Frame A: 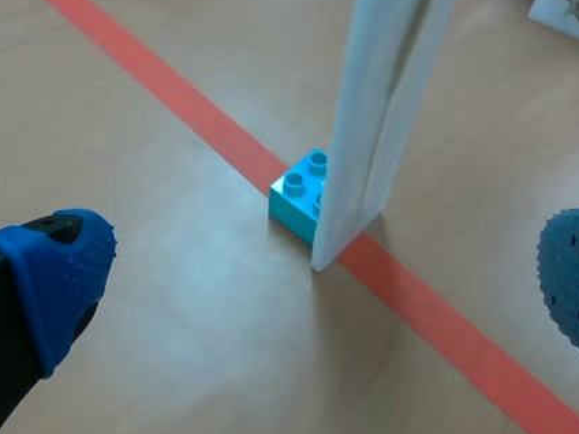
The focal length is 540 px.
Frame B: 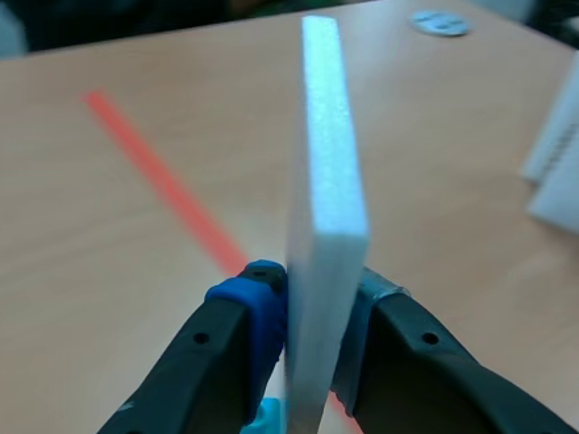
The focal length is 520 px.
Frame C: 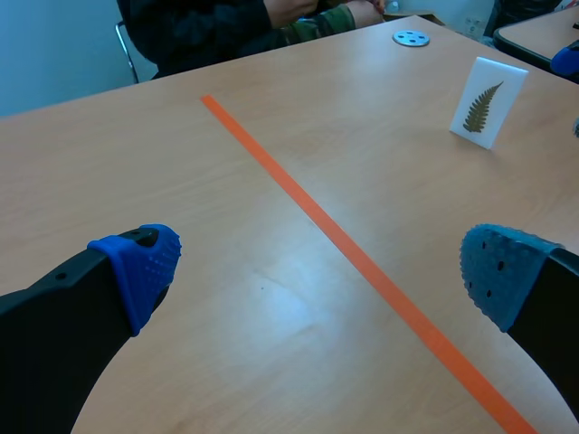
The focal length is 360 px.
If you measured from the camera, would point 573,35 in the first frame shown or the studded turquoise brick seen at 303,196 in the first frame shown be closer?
studded turquoise brick seen at 303,196 in the first frame shown

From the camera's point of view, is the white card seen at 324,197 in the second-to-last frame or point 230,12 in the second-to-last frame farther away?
point 230,12 in the second-to-last frame

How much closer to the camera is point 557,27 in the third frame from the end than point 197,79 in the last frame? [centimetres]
24.6

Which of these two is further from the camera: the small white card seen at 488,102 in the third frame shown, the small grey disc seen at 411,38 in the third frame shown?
small grey disc

